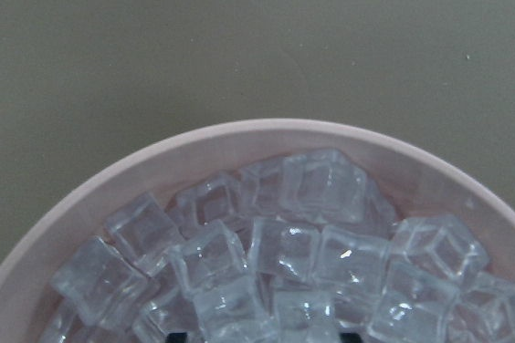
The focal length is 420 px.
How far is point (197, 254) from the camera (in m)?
0.15
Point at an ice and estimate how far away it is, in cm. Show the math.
Location: (141, 229)
Opposite edges: (123, 207), (165, 262)
Size in pixels = √((165 − 123)² + (262 − 207)²) = 69 px
Real size ≈ 2.6 cm
Distance = focal length × real size / size in pixels = 420 × 2.6 / 69 = 15.8 cm
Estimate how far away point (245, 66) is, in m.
0.23
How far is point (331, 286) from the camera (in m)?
0.15
